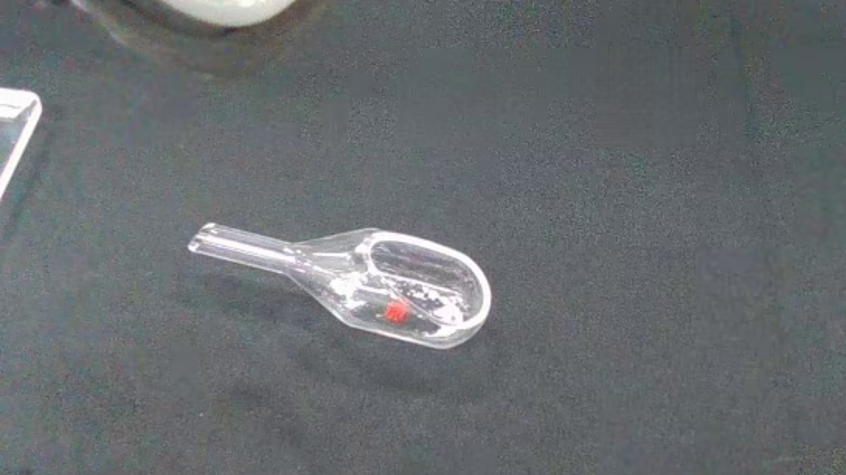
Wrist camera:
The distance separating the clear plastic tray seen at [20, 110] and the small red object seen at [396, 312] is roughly 6.8 inches.
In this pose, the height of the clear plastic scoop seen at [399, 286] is 0.6 inches.
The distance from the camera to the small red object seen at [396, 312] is 13.3 inches.
